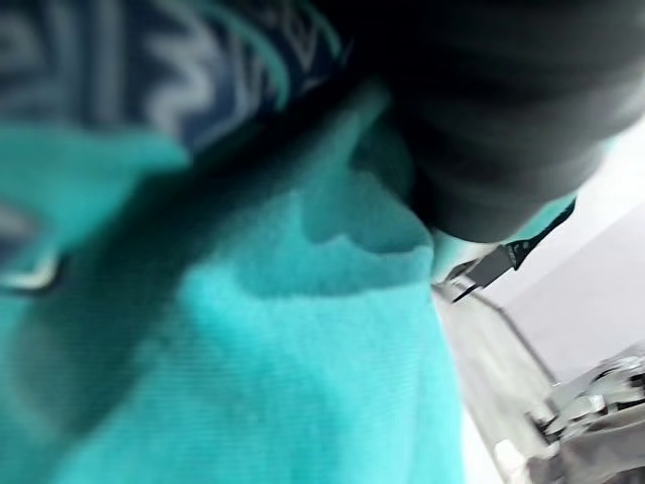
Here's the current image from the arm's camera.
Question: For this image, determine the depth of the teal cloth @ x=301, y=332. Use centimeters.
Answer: ~6.5 centimeters

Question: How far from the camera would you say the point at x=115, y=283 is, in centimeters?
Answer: ~8.0 centimeters

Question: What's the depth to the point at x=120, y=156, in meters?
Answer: ~0.075 meters

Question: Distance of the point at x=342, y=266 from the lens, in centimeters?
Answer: ~7.4 centimeters

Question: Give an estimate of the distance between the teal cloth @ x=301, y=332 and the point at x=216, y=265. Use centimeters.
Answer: ~2.5 centimeters

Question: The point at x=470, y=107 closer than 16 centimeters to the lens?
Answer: Yes

